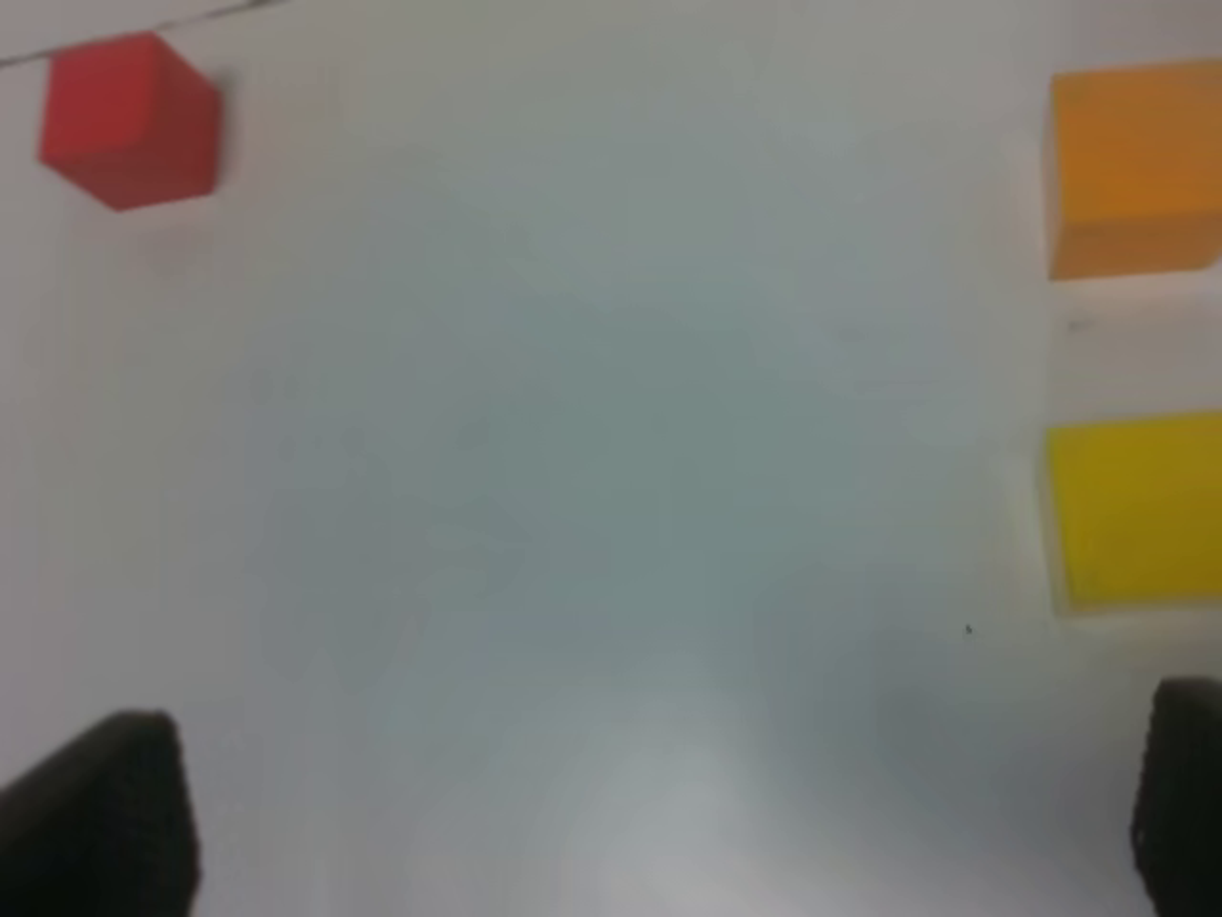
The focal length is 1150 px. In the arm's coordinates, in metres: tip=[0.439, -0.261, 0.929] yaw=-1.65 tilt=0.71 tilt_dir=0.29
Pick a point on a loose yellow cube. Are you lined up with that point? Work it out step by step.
Loose yellow cube: pixel (1135, 507)
Where the gripper would land if it went straight down: (848, 766)
Gap right in the image: about 0.070 m
Gap up in the image: about 0.056 m
Image right, in the arm's axes = (cos(yaw), sin(yaw)) = (cos(-1.65), sin(-1.65)) = (-0.079, -0.997)
Image up, in the arm's axes = (-sin(yaw), cos(yaw)) = (0.997, -0.079)
Move = gap right * image right + gap up * image up = 0.070 * (-0.079, -0.997) + 0.056 * (0.997, -0.079) = (0.050, -0.074) m
New position = tip + move = (0.439, -0.261) + (0.050, -0.074) = (0.489, -0.335) m
Length of the move = sqrt(0.050^2 + (-0.074)^2) = 0.089 m
Lined up (within 0.02 m)? 0.089 >= 0.02, so no
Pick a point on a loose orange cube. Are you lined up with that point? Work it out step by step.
Loose orange cube: pixel (1135, 167)
Where the gripper would land if it went straight down: (848, 766)
Gap right in the image: about 0.079 m
Gap up in the image: about 0.140 m
Image right, in the arm's axes = (cos(yaw), sin(yaw)) = (cos(-1.65), sin(-1.65)) = (-0.079, -0.997)
Image up, in the arm's axes = (-sin(yaw), cos(yaw)) = (0.997, -0.079)
Move = gap right * image right + gap up * image up = 0.079 * (-0.079, -0.997) + 0.140 * (0.997, -0.079) = (0.133, -0.090) m
New position = tip + move = (0.439, -0.261) + (0.133, -0.090) = (0.572, -0.351) m
Length of the move = sqrt(0.133^2 + (-0.090)^2) = 0.161 m
Lined up (within 0.02 m)? 0.161 >= 0.02, so no
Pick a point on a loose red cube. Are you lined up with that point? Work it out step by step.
Loose red cube: pixel (130, 119)
Where the gripper would land if it went straight down: (848, 766)
Gap right in the image: about -0.204 m
Gap up in the image: about 0.197 m
Image right, in the arm's axes = (cos(yaw), sin(yaw)) = (cos(-1.65), sin(-1.65)) = (-0.079, -0.997)
Image up, in the arm's axes = (-sin(yaw), cos(yaw)) = (0.997, -0.079)
Move = gap right * image right + gap up * image up = -0.204 * (-0.079, -0.997) + 0.197 * (0.997, -0.079) = (0.213, 0.188) m
New position = tip + move = (0.439, -0.261) + (0.213, 0.188) = (0.652, -0.073) m
Length of the move = sqrt(0.213^2 + 0.188^2) = 0.284 m
Lined up (within 0.02 m)? 0.284 >= 0.02, so no
